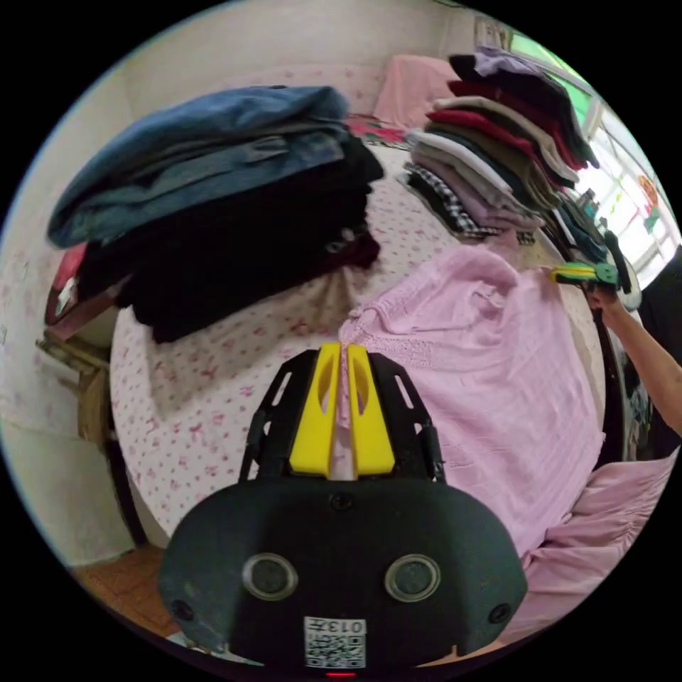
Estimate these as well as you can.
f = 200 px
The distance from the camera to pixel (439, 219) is 41 cm.
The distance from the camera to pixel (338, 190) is 21 cm.
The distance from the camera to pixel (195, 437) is 23 cm.
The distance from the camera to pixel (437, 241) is 39 cm.
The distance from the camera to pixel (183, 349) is 27 cm.
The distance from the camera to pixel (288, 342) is 29 cm.
